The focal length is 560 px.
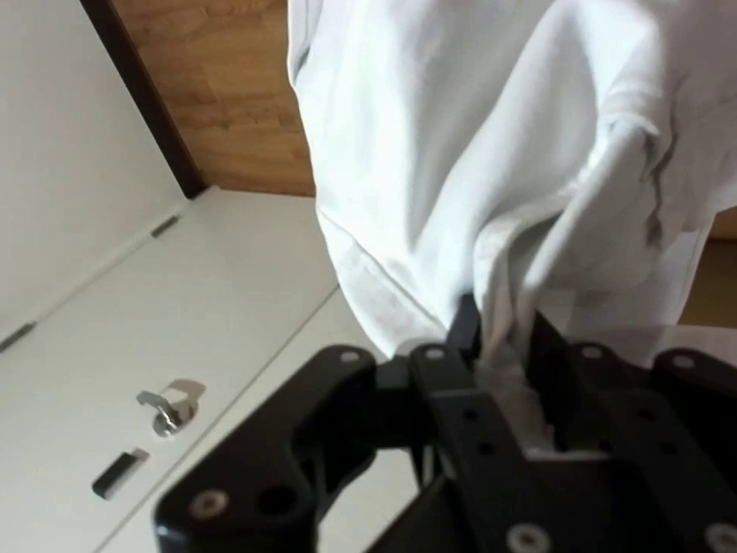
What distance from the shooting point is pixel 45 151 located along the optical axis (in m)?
1.897

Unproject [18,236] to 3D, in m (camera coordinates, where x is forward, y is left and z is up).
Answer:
(1.844, 1.113, 0.126)

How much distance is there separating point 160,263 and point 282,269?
20.60 inches

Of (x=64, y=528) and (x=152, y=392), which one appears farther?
(x=152, y=392)

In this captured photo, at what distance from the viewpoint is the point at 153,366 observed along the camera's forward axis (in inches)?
57.17

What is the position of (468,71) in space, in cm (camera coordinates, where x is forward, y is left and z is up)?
(16.3, -2.9, 5.9)

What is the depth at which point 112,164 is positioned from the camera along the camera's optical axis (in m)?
2.080

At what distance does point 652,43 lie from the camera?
0.127 meters

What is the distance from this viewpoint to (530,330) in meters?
0.146

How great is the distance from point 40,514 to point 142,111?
148.3cm

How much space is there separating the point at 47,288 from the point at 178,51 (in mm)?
918

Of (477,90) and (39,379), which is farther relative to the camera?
(39,379)

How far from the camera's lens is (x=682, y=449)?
0.088 m

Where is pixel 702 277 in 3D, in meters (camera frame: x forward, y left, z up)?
(0.869, -0.528, -0.002)

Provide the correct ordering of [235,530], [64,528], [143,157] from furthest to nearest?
1. [143,157]
2. [64,528]
3. [235,530]

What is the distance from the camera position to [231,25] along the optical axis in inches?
69.97

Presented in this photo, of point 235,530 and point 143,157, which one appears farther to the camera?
point 143,157

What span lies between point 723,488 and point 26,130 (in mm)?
2163

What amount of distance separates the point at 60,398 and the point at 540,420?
159.1 centimetres

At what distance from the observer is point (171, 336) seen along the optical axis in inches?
60.50

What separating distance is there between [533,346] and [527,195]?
0.040m

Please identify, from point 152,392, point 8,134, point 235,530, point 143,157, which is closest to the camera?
point 235,530

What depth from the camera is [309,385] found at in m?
0.116
